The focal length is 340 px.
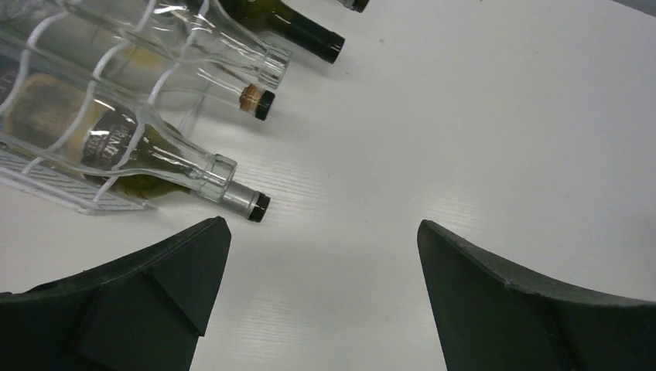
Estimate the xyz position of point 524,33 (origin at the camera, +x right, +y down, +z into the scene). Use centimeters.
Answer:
(27.0, -22.0, 46.9)

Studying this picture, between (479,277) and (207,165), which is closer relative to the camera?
(479,277)

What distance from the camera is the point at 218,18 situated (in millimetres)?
250

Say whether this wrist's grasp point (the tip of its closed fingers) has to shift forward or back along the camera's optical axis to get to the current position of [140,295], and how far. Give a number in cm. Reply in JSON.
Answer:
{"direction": "back", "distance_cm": 6.7}

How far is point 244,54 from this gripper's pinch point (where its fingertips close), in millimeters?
151

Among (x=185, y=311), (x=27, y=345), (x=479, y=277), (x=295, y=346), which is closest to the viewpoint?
(x=27, y=345)

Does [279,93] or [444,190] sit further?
[444,190]

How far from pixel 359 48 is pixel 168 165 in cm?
27.6

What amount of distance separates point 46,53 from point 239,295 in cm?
25.9

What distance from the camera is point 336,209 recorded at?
0.383 meters

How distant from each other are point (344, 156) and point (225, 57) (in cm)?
18.4

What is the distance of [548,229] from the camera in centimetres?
45.2

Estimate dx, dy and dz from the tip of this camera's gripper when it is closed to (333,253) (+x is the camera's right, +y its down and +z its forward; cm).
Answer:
(0.5, 5.5, 22.9)

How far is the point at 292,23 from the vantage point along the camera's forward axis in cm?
33.4

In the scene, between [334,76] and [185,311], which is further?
[334,76]

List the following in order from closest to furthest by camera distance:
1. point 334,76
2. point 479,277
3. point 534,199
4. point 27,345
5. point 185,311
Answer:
1. point 27,345
2. point 479,277
3. point 185,311
4. point 334,76
5. point 534,199

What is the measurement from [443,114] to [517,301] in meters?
0.392

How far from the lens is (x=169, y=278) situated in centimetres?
9.7

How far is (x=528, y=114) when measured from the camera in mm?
459

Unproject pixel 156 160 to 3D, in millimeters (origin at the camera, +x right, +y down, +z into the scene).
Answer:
(-122, -20, 231)

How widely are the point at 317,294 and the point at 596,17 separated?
22.78 inches

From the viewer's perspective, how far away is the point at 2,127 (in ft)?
0.747

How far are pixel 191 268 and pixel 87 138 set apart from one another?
18.8 cm

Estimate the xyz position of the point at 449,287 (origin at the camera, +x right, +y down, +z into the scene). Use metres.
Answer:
(0.038, 0.031, 0.107)

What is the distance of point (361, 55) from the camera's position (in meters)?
0.406

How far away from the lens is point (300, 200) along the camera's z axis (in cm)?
37.4

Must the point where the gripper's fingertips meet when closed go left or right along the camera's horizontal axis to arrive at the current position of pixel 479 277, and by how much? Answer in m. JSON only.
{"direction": "right", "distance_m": 0.042}
